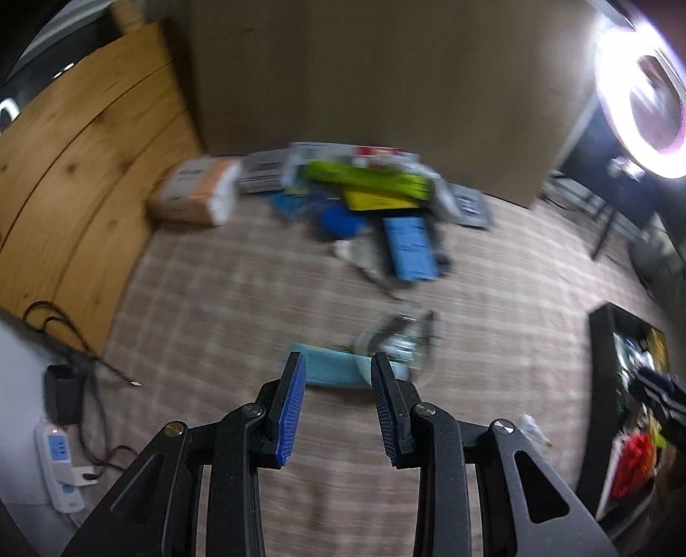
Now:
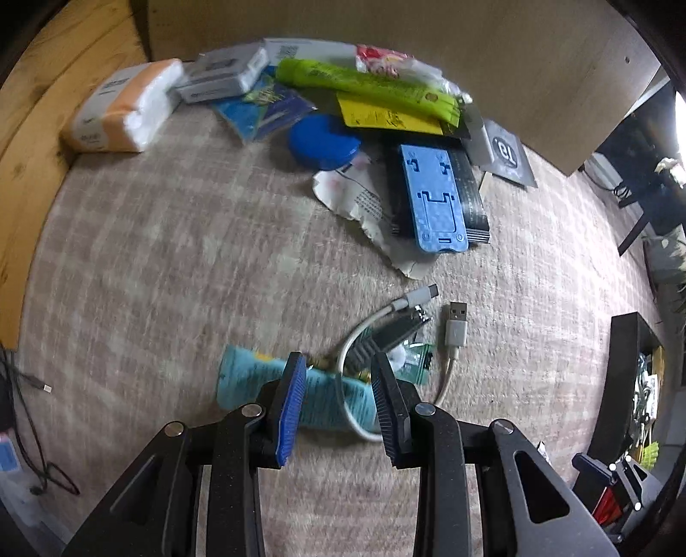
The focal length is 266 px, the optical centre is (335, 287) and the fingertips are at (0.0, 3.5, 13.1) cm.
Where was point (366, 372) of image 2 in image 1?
[372, 362]
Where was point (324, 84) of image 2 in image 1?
[337, 181]
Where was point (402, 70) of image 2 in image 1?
[386, 163]
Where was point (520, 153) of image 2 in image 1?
[481, 203]
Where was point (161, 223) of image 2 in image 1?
[242, 272]
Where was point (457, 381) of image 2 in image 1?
[438, 361]
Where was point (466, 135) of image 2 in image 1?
[435, 201]
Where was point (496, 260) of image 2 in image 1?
[460, 282]
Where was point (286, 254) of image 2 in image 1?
[324, 289]
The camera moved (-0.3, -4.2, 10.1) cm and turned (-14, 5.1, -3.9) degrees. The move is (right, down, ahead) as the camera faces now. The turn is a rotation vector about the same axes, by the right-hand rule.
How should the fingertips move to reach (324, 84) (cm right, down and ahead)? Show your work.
In image 1: (337, 181)
Lens distortion: too large to triangulate
Estimated depth ≈ 15.8 cm
Right of the camera ≈ -0.8 cm
Down from the camera ≈ -15.3 cm
From the fingertips = (right, down, depth) - fingertips = (-0.8, -15.3, 15.8) - (0.0, 3.5, 13.1) = (-0.8, -18.8, 2.7) cm
Between the fingers? no
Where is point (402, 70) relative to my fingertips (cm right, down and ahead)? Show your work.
In image 1: (386, 163)
Lens distortion: too large to triangulate
Estimated depth ≈ 15.5 cm
Right of the camera ≈ 5.4 cm
Down from the camera ≈ -17.4 cm
From the fingertips = (right, down, depth) - fingertips = (5.4, -17.4, 15.5) - (0.0, 3.5, 13.1) = (5.4, -20.9, 2.4) cm
Between the fingers? no
